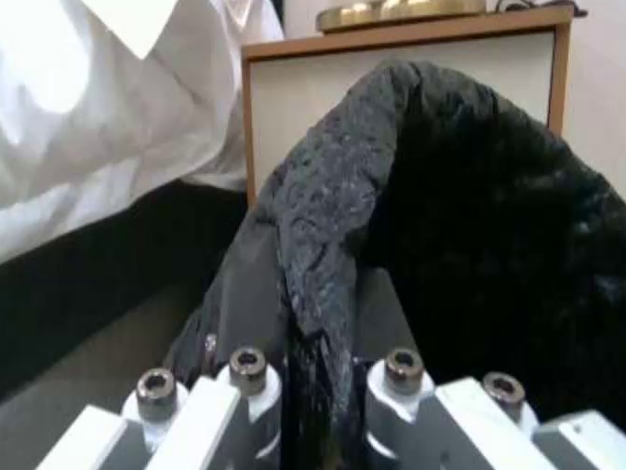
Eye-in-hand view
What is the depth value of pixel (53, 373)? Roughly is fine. About 48 centimeters
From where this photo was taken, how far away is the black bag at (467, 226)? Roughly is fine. About 20 centimeters
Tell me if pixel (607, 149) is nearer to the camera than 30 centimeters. No
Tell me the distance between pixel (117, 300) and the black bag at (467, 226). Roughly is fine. About 48 centimeters
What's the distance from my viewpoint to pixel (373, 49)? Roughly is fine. About 56 centimeters
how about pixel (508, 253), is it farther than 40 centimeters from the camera No
